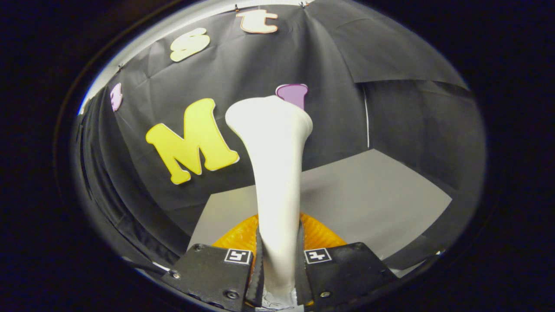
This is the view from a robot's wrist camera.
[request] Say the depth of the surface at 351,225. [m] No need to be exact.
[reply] approx. 0.20 m
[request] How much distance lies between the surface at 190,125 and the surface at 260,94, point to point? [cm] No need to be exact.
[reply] approx. 30 cm
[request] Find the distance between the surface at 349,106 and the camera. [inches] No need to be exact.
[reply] approx. 20 in
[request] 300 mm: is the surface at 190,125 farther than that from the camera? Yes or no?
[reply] yes
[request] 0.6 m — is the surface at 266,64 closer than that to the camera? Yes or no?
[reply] yes
